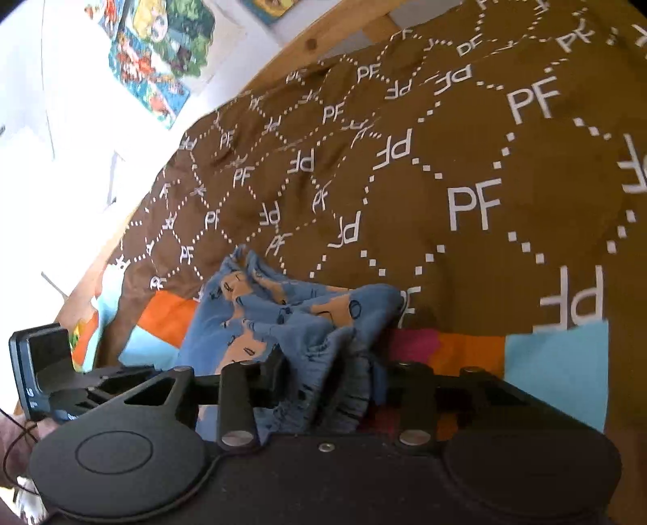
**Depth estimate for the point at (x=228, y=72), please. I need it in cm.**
Approximately 54.9 centimeters.

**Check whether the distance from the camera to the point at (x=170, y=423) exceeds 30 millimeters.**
Yes.

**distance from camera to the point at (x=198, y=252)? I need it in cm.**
Roughly 39.8 centimeters from the viewpoint.

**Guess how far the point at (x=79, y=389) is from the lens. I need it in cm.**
Somewhere near 19.6 centimeters.

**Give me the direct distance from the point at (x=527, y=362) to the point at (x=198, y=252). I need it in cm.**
Roughly 40.5 centimeters in a straight line.

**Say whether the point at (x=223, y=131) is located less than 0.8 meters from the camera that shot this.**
Yes.

